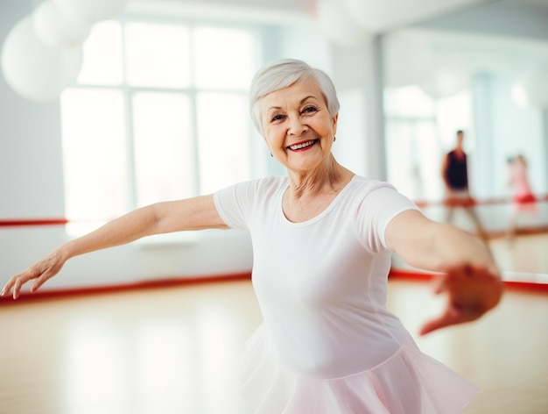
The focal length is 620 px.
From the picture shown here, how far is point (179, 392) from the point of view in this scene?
285 centimetres

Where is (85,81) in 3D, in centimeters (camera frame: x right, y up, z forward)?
(-222, 148, 727)

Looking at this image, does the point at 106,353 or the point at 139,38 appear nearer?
the point at 106,353

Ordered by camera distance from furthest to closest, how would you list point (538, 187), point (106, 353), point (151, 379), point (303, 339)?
1. point (538, 187)
2. point (106, 353)
3. point (151, 379)
4. point (303, 339)

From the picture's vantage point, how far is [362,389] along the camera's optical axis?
1236mm

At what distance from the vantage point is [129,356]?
363 cm

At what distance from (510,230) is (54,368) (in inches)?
158

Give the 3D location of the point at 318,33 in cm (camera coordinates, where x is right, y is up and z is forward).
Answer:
(52, 202, 721)

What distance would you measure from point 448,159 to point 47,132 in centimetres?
422

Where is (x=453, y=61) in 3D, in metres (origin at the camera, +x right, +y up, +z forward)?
(1.73, 1.39, 5.94)

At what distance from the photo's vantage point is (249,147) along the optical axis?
8.34 meters

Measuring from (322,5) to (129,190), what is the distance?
10.7 ft

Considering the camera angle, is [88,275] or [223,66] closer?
[88,275]

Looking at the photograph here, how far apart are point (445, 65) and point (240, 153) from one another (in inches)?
125

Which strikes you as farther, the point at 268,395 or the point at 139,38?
the point at 139,38

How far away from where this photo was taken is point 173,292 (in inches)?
257

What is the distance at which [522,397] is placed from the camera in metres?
2.58

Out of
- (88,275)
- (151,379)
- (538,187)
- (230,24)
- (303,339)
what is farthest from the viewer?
(230,24)

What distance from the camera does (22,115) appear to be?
6.46 meters

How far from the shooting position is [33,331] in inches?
177

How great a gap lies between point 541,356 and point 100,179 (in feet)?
18.2

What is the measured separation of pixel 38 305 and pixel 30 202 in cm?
124

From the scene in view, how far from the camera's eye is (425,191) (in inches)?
257
